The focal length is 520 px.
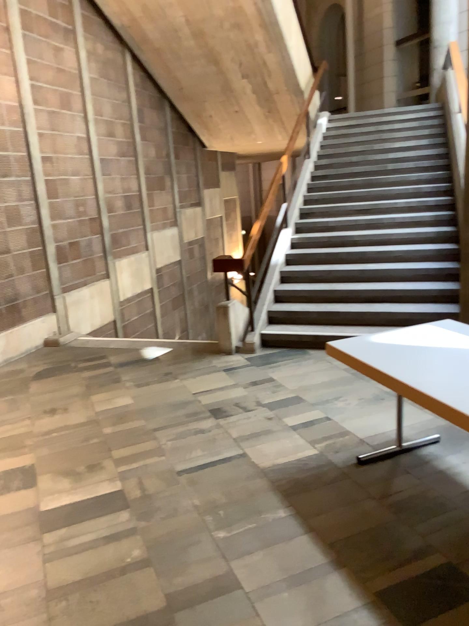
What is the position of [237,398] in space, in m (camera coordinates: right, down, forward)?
(0.03, 0.72, 4.00)

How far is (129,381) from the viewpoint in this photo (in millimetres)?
4488

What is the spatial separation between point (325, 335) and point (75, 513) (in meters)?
2.92

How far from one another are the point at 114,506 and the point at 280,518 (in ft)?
2.90

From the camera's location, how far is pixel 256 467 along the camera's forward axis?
9.90 feet

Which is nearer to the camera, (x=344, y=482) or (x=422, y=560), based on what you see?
(x=422, y=560)

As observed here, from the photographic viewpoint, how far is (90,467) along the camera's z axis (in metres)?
3.15

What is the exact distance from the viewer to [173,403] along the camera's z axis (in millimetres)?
3988

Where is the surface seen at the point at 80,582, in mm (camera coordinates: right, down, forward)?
(-660, 1191, 2227)

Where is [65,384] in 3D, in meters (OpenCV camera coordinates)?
(-1.47, 0.68, 4.52)

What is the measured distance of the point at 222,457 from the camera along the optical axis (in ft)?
10.3

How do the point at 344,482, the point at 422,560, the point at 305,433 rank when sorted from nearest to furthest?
the point at 422,560
the point at 344,482
the point at 305,433

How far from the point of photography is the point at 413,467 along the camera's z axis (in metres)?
2.89

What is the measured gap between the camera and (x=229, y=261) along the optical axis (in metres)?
4.98

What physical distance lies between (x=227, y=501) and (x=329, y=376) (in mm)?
1819

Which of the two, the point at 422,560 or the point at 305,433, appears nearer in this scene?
the point at 422,560

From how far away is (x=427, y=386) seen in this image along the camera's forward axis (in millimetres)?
2223

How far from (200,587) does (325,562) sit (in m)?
0.54

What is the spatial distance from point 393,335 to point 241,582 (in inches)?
59.0

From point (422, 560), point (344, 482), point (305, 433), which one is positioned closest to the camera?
point (422, 560)

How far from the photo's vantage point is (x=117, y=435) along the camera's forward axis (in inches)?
139

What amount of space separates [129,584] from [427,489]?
155 centimetres
